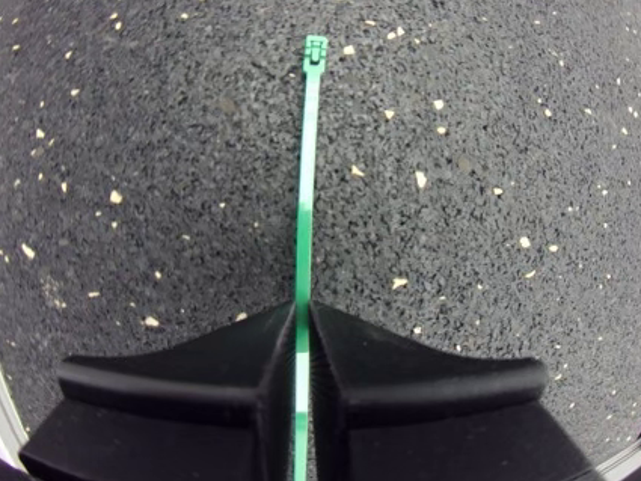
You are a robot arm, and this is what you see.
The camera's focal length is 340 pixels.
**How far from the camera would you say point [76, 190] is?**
About 120 mm.

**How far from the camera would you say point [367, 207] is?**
About 129 mm.

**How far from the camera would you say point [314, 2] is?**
About 119 mm.

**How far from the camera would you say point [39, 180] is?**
About 117 mm.

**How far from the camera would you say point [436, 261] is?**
About 133 mm.

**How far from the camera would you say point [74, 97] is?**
About 115 mm.

